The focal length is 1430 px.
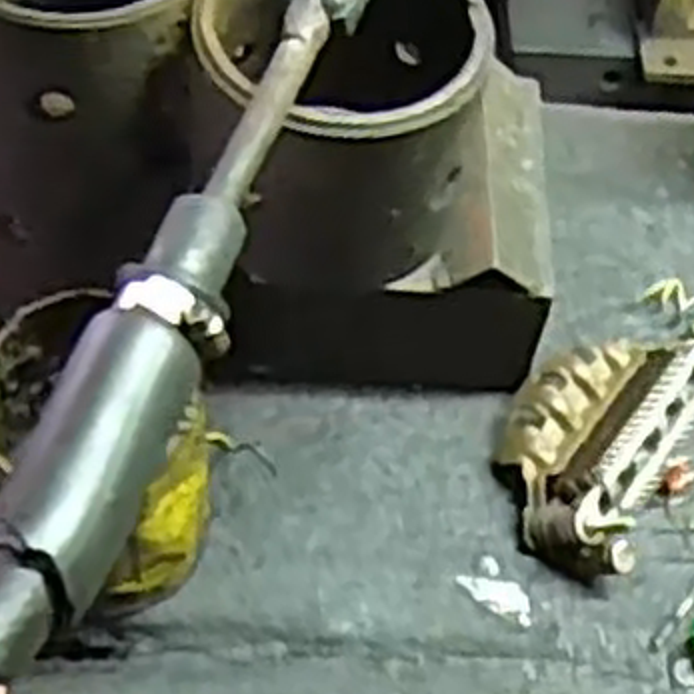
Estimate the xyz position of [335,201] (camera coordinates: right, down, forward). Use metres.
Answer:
(-0.004, -0.043, 0.423)

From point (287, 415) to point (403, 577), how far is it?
0.274ft

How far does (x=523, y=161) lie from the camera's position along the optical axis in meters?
0.589

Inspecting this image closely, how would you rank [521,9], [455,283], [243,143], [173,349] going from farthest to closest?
[521,9] > [455,283] > [243,143] > [173,349]

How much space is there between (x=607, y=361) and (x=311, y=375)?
125 mm

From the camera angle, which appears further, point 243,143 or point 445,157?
point 445,157

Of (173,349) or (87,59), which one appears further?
(87,59)

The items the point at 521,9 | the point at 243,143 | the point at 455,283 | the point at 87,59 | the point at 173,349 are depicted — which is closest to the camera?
the point at 173,349

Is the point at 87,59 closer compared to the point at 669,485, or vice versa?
the point at 87,59

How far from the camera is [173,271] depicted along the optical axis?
351 millimetres

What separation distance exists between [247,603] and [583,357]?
0.173m

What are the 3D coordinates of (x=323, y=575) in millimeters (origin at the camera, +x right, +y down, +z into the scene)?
(-9, 88, 568)

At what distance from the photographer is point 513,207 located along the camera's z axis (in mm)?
570

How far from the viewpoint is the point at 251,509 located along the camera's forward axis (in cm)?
57.8

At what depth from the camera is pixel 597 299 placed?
0.652 metres

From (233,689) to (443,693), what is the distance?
0.258 ft

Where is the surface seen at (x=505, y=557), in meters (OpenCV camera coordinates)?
(0.063, 0.083, 0.576)

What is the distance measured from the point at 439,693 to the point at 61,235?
22.1 cm

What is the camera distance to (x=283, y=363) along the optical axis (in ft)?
1.983

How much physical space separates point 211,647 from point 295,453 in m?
0.085

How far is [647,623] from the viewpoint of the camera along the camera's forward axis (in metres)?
0.568

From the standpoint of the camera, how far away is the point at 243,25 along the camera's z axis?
0.445m

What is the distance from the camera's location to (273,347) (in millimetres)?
601
